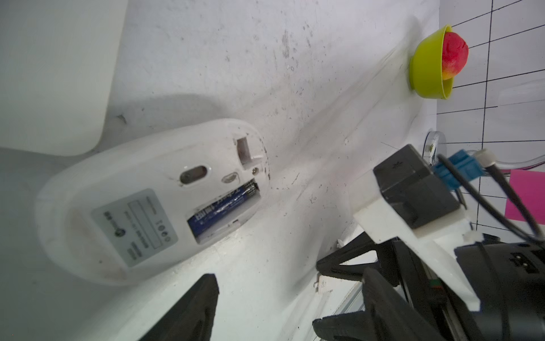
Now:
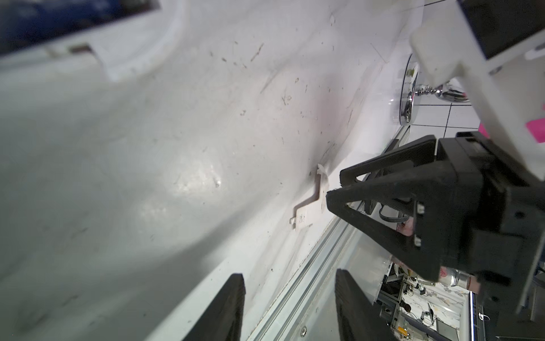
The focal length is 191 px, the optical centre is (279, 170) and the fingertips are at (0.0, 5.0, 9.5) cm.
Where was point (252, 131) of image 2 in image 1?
[290, 224]
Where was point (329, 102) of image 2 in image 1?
[345, 193]
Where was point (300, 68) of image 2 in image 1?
[323, 178]
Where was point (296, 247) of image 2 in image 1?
[319, 310]
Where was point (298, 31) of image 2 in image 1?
[321, 157]
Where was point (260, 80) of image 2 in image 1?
[296, 193]
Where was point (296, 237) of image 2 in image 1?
[319, 300]
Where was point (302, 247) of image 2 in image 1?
[324, 311]
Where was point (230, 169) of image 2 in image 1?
[275, 250]
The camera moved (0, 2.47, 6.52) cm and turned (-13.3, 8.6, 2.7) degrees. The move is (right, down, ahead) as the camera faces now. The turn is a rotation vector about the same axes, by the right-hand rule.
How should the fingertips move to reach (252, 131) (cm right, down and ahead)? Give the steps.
In image 1: (290, 224)
Lens distortion: small, but non-square pixels can throw off triangulation
Estimated depth ≈ 10.6 cm
Right of the camera = (x − centre x) × depth / focal length = (252 − 279) × 10.6 / 191 = -1.5 cm
Down from the camera = (y − centre y) × depth / focal length = (131 − 170) × 10.6 / 191 = -2.2 cm
Offset = (right, down, depth) − fingertips = (-1.5, -2.2, 10.6) − (0.0, 5.0, 9.5) = (-1.5, -7.2, 1.1) cm
Would closing now pinch that exact spot? no
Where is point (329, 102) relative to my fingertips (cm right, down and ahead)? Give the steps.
In image 1: (345, 193)
Lens distortion: small, but non-square pixels can throw off triangulation
Estimated depth ≈ 17.0 cm
Right of the camera ≈ 4.4 cm
Down from the camera ≈ -5.7 cm
Offset = (right, down, depth) − fingertips = (4.4, -5.7, 17.0) − (0.0, 5.0, 9.5) = (4.4, -10.7, 7.5) cm
Would closing now pinch that exact spot? no
